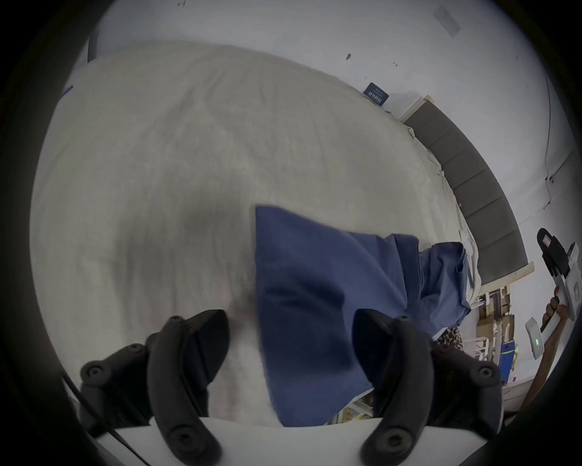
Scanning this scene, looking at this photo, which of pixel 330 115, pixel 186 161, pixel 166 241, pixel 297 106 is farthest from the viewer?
pixel 330 115

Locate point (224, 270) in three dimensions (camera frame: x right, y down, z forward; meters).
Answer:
(-0.049, 0.027, 0.117)

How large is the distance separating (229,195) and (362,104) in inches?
27.97

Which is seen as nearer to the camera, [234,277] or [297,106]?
[234,277]

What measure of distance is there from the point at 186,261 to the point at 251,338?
7.2cm

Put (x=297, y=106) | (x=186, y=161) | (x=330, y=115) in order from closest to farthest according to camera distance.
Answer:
(x=186, y=161), (x=297, y=106), (x=330, y=115)

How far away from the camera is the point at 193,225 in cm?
11.8

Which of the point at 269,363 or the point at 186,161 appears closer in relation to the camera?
the point at 269,363

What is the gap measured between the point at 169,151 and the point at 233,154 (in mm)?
68

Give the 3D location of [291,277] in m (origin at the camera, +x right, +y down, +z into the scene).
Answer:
(0.000, 0.036, 0.139)

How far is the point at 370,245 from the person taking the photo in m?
0.19

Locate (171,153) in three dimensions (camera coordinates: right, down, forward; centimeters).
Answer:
(-11.7, -7.8, 12.9)

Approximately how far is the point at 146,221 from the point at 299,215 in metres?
0.14

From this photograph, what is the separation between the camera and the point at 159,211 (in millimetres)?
108

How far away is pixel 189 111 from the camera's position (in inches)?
6.16

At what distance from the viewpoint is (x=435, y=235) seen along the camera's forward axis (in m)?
0.34

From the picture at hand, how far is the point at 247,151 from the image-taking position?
0.559 ft

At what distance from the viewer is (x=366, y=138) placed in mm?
343

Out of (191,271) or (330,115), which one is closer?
(191,271)

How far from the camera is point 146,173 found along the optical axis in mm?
112

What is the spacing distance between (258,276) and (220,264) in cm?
3.0

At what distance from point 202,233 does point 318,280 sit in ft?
0.34

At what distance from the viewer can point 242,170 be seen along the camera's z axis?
15.8cm
